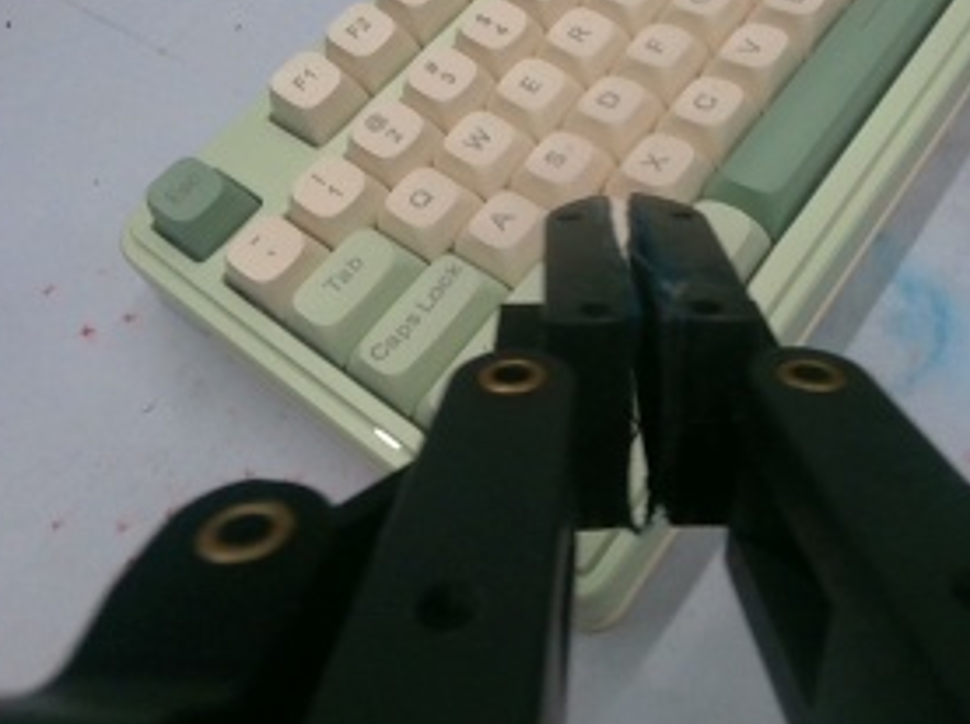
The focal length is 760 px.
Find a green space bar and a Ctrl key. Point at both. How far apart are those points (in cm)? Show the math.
Green space bar: pixel (793, 145), depth ≈ 15.5 cm
Ctrl key: pixel (197, 201), depth ≈ 16.6 cm
Gap across the image ≈ 12.7 cm
Depth gap = 16.6 - 15.5 = 1.1 cm
Distance = √(gap across the image² + depth gap²) = √(12.7² + 1.1²) = 12.7 cm
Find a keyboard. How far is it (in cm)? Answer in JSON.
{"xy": [716, 50], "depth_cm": 17.6}
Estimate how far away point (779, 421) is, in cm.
7.2
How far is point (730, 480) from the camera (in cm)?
8.8
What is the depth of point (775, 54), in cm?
16.6
